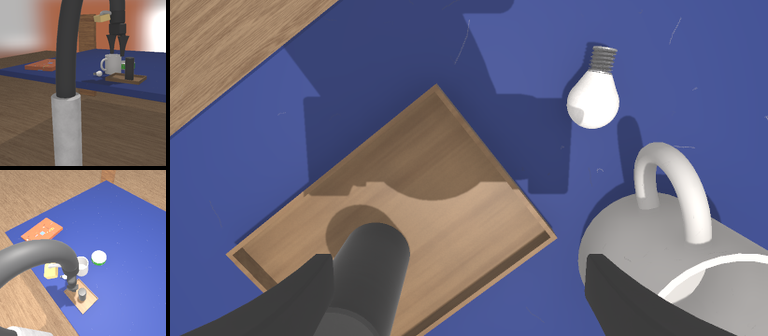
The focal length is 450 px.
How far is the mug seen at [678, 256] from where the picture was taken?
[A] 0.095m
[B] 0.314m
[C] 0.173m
C
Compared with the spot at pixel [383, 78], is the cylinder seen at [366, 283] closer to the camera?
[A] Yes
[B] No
A
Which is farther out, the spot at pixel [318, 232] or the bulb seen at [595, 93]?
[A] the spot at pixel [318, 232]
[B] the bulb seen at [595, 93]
A
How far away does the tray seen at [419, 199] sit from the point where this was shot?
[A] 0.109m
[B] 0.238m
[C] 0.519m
B
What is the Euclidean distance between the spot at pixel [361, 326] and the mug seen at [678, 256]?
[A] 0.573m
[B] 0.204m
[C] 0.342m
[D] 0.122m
D
